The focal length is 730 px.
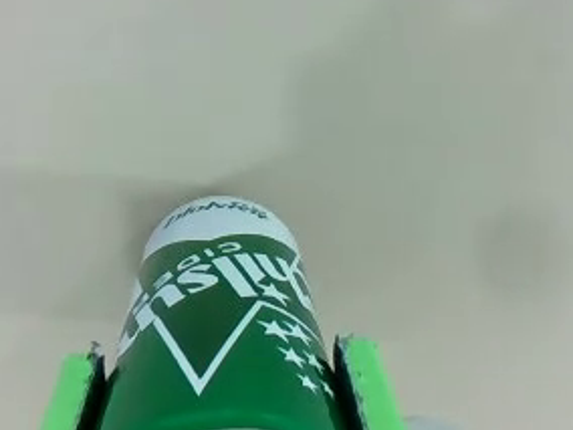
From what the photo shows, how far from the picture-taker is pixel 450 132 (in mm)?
236

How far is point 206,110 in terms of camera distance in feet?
0.742

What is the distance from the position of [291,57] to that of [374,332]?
0.101 metres

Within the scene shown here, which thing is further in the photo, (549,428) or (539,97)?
(549,428)

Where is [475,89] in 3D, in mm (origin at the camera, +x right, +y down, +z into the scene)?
(62, -40, 232)

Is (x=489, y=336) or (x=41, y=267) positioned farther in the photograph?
(x=489, y=336)

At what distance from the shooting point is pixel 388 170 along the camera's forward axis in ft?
0.781

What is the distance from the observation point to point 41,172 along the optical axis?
0.228 meters

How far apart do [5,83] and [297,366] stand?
0.146 m

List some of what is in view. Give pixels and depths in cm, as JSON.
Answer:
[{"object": "green can", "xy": [212, 340], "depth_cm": 12.5}]

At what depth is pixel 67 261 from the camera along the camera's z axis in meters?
0.239

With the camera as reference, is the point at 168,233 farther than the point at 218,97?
No

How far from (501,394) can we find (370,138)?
0.386 feet

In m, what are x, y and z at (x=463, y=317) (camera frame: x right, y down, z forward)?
(0.064, 0.038, 0.259)

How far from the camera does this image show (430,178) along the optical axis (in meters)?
0.240

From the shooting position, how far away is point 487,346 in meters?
0.264

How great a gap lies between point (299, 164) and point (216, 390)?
13.1 centimetres

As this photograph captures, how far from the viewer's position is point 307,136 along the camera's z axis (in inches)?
9.13
